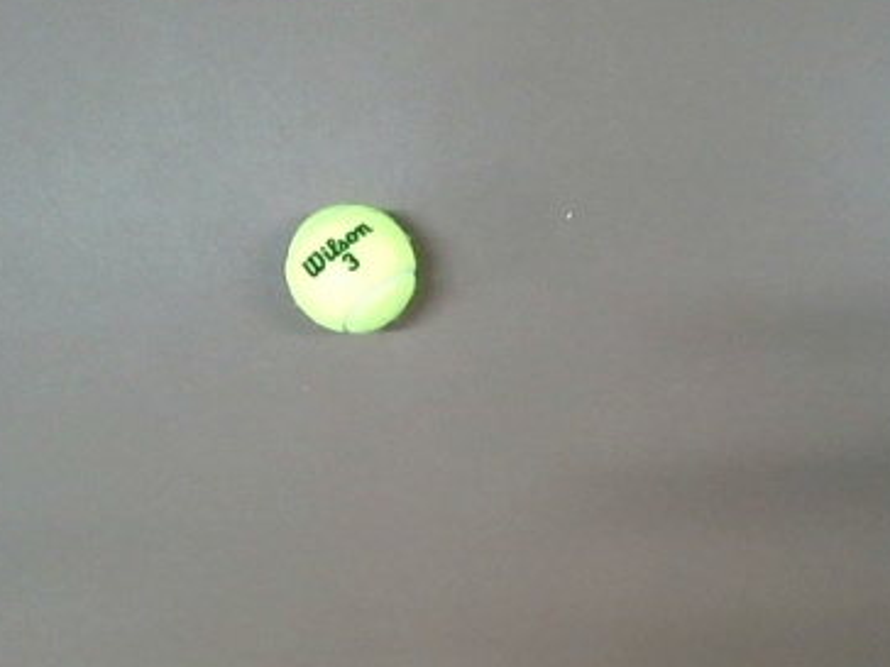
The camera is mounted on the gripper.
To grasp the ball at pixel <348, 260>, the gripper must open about 6.6 cm.
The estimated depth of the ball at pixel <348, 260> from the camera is 48.3 cm.
